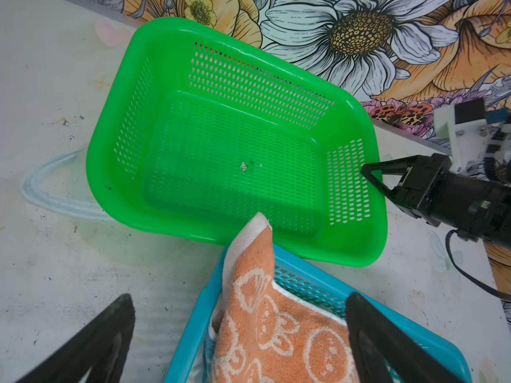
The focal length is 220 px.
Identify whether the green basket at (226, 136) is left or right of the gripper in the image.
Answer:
left
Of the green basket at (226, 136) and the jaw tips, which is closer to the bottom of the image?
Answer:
the jaw tips
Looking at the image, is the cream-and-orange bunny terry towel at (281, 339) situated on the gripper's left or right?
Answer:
right
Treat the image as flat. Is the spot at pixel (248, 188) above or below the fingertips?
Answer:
above
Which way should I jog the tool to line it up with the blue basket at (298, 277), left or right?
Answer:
right
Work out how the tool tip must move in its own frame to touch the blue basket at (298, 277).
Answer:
right by 2.6 inches / down by 4.1 inches / forward by 4.2 inches
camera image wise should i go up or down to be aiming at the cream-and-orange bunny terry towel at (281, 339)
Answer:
down
